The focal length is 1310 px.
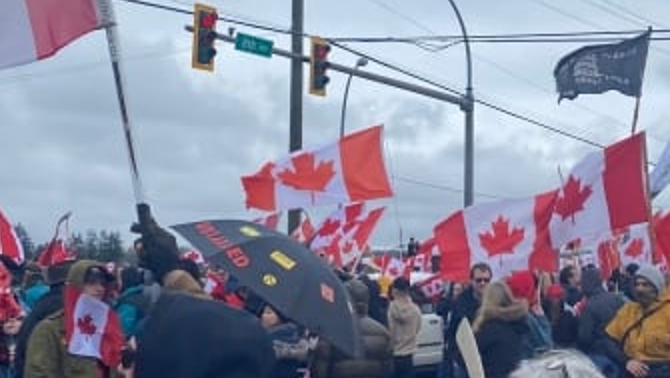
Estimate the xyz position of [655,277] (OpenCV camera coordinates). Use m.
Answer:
(2.21, 0.61, 8.90)

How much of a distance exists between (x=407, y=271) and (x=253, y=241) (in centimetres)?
1415

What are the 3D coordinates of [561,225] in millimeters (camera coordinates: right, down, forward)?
(2233, 356, 12807)

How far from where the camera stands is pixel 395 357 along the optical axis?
1354cm

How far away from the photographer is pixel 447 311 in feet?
54.7

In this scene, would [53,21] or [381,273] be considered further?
[381,273]

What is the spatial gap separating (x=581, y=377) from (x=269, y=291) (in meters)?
1.64

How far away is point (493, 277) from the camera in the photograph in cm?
1307

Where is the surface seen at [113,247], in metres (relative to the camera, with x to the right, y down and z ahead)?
(-3.82, 1.01, 23.01)

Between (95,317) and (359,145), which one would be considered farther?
(359,145)

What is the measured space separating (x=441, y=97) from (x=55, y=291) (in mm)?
17583

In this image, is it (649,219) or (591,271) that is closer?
(649,219)

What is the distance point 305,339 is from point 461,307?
12.7ft

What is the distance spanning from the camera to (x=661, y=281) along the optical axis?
8919 millimetres

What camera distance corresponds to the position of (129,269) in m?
11.9

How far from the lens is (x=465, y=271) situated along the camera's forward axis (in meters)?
13.8

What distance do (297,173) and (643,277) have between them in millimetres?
7266

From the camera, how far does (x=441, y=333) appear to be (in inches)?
757

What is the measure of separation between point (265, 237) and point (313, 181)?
34.0ft

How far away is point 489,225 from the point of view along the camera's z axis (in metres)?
13.5

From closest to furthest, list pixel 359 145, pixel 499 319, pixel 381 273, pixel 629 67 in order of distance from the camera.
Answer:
pixel 499 319 → pixel 359 145 → pixel 629 67 → pixel 381 273

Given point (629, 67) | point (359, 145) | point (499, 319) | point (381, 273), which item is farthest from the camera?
point (381, 273)

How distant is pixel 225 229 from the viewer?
17.6ft
